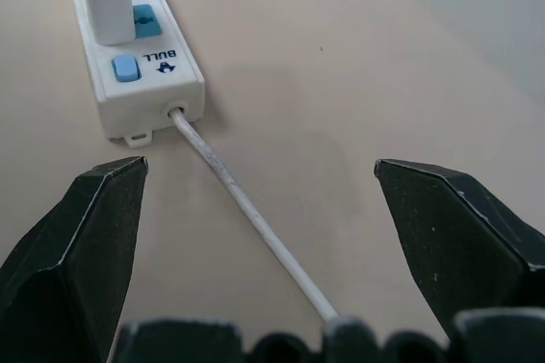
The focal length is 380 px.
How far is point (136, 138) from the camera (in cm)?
20.3
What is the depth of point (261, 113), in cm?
22.5
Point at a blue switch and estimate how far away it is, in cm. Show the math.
Position in the image: (124, 67)
Endpoints: (114, 71), (137, 65)
Apparent span = √((137 - 114)² + (71 - 65)²) = 24 px
Physical span ≈ 1.2 cm
Distance from the camera = focal length × physical span / apparent span = 380 × 1.2 / 24 = 19.0 cm
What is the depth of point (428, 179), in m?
0.077
